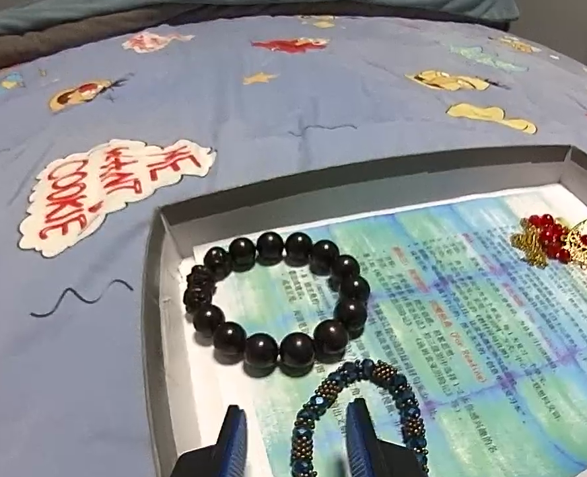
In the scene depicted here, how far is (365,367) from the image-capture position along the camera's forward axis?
16.0cm

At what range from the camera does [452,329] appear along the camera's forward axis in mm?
176

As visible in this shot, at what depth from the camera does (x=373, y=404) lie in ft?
0.48

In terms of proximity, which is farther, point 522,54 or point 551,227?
point 522,54

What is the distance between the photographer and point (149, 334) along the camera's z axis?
14.4 cm

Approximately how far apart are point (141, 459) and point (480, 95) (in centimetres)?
50.3

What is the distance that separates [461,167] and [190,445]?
222 mm

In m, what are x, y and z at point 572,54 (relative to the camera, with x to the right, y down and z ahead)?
(1.223, -0.900, 1.429)

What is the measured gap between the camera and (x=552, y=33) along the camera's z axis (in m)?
1.53

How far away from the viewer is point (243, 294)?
0.20m

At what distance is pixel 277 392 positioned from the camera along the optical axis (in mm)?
154

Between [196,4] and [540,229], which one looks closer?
[540,229]

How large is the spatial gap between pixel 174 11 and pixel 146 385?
3.375 feet

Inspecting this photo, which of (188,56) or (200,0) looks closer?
(188,56)

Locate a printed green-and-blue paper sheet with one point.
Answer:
[487, 354]

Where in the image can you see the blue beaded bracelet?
[303,438]

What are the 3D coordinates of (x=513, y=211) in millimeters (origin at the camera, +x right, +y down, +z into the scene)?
(144, -23, 247)

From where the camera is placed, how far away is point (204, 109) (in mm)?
404

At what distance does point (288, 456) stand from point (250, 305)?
3.07 inches
